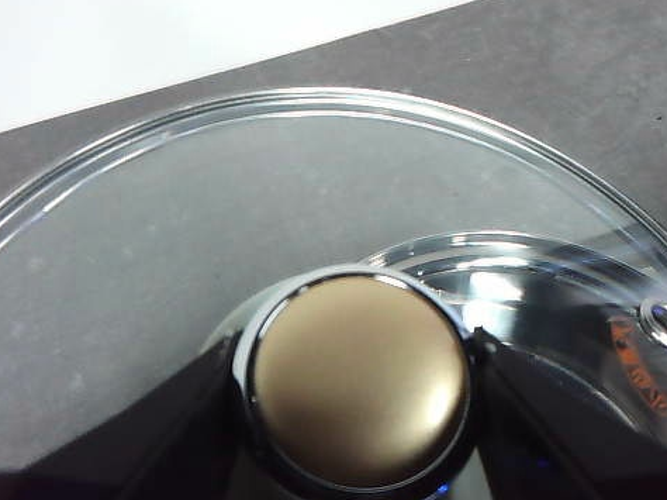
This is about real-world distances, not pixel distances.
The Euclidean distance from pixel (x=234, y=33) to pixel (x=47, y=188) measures 60 cm.
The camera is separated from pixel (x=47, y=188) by 18 cm.
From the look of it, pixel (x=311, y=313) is 11 cm from the camera.
